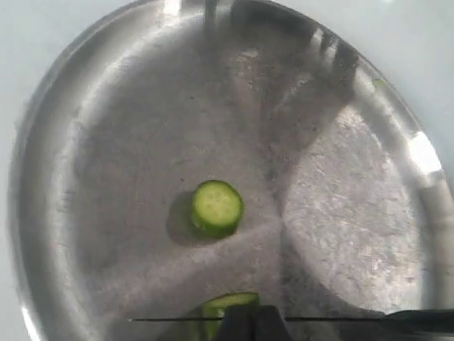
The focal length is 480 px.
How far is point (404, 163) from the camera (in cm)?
32.1
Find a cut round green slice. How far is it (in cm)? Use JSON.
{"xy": [216, 202], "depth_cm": 22.4}
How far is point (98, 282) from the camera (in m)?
0.20
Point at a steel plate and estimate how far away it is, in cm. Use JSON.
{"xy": [175, 95], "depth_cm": 24.7}
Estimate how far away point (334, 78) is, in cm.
30.7
